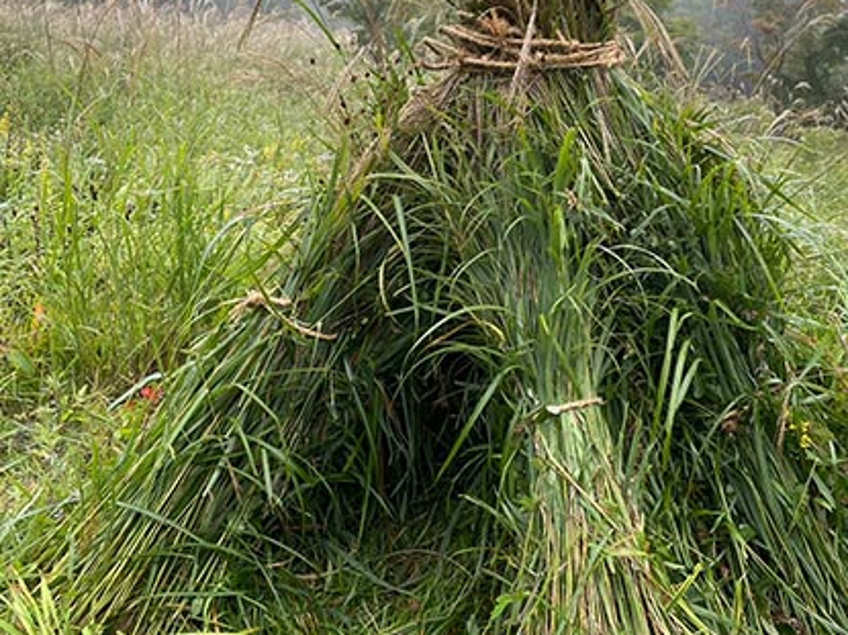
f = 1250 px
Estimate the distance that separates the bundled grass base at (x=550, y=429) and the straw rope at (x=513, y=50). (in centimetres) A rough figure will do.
69 cm.
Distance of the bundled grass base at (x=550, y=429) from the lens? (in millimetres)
1999 mm.
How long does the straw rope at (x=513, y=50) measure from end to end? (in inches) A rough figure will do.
14 in.
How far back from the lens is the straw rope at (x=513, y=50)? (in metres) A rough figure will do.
2.25 m.
